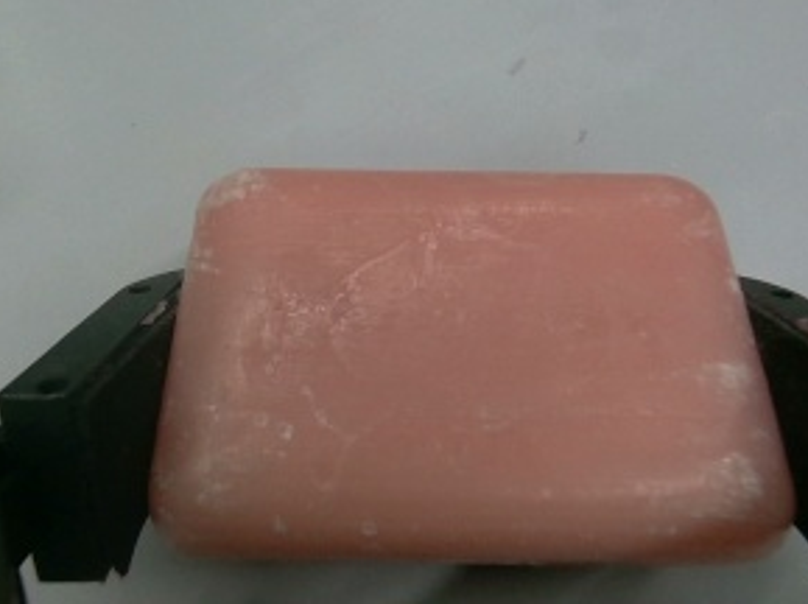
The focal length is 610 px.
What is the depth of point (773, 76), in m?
0.131
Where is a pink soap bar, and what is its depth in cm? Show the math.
Location: (468, 387)
Endpoints: (170, 363), (763, 370)
Span in pixels = √((763 - 170)² + (370 - 363)²) = 593 px
True span ≈ 6.6 cm
Distance = focal length × true span / span in pixels = 610 × 6.6 / 593 = 6.8 cm
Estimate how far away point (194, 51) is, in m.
0.135
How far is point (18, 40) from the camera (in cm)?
13.7
